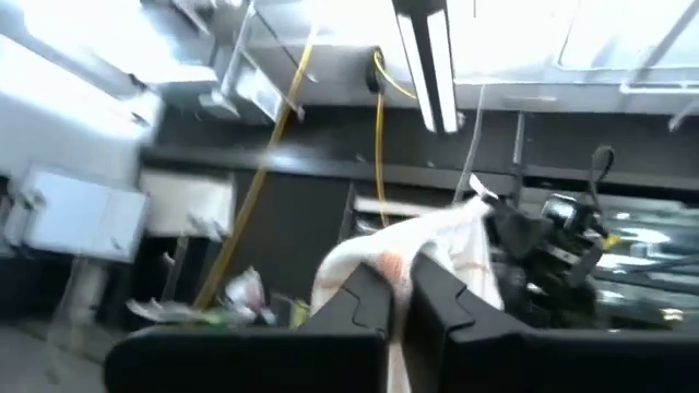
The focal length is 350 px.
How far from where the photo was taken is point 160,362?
36 mm

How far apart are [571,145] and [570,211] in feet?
10.418

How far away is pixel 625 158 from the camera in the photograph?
9.756 feet

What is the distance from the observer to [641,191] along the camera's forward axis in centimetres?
289.3

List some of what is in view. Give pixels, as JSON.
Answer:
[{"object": "towel", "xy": [406, 250]}]

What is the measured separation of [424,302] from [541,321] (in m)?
0.483

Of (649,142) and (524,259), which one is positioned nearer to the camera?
(524,259)

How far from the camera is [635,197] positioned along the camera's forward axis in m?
2.906

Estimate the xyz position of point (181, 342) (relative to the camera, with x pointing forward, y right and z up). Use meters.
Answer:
(0.035, -0.017, -0.014)

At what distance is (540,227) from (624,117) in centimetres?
352.9

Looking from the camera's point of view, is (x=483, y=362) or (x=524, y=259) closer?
(x=483, y=362)

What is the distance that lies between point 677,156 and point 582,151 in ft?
2.290

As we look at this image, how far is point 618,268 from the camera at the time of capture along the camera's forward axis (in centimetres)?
277.6

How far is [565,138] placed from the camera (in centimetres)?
314.3

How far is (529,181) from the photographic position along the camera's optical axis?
3.075m

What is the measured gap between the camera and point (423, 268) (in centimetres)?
8.6

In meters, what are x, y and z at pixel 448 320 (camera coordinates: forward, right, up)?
(0.061, 0.017, -0.021)
